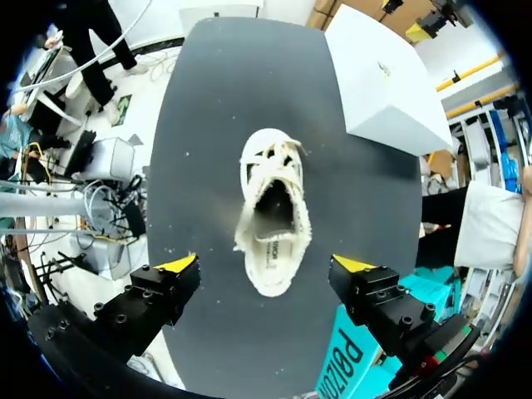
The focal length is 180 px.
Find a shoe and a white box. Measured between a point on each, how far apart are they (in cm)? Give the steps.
Shoe: at (272, 236), depth ≈ 21.2 cm
White box: at (392, 107), depth ≈ 19.6 cm
Difference in the image plane ≈ 27.0 cm
Depth difference = 21.2 - 19.6 = 1.6 cm
Straight-line distance = √(difference in the image plane² + depth difference²) = √(27.0² + 1.6²) = 27.0 cm
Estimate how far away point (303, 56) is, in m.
0.327
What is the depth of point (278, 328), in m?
0.289
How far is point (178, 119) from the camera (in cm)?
28.0
